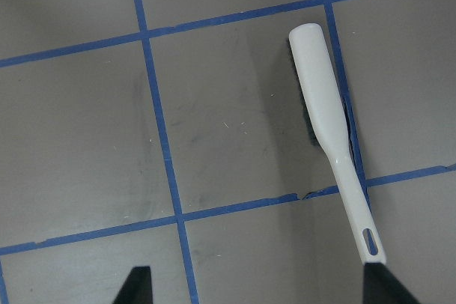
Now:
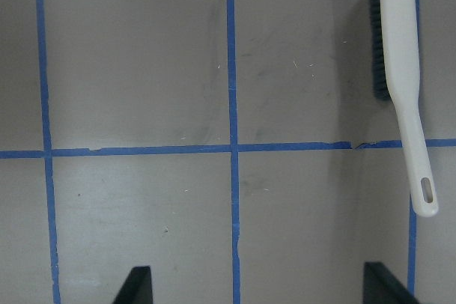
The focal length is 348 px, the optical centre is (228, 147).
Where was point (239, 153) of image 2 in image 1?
[186, 223]
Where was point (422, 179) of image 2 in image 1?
[364, 230]
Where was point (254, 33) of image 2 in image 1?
[180, 101]
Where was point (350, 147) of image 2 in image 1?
[297, 198]
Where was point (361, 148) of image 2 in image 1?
[308, 198]
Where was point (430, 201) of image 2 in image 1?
[376, 252]
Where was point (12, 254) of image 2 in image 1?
out of view
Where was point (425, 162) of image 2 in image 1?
[364, 211]
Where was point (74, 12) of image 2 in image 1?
[1, 110]
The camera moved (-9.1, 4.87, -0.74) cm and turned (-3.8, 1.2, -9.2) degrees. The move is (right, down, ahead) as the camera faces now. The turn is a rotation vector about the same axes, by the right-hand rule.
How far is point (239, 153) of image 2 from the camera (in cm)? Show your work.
Same point in image 1: (186, 223)
Lens distortion: small
Without the rotation = (186, 223) rotated by (3.8, -1.2, 9.2) degrees = (169, 191)
Parallax in x = 169 - 239 = -70 px
Pixels from centre = 169 - 228 = -59 px
Depth = (focal length * move right - pixels from centre * move ahead) / parallax = (348 * (-9.1) - (-59) * (-0.74)) / (-70) = (-3166.8 - 43.66) / (-70) = -3210.46 / (-70) = 45.9 cm
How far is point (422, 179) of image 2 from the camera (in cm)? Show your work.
Same point in image 1: (364, 230)
Lens distortion: small
Without the rotation = (364, 230) rotated by (3.8, -1.2, 9.2) degrees = (341, 225)
Parallax in x = 341 - 422 = -81 px
Pixels from centre = 341 - 228 = 113 px
Depth = (focal length * move right - pixels from centre * move ahead) / parallax = (348 * (-9.1) - 113 * (-0.74)) / (-81) = (-3166.8 - (-83.62)) / (-81) = -3083.18 / (-81) = 38.1 cm
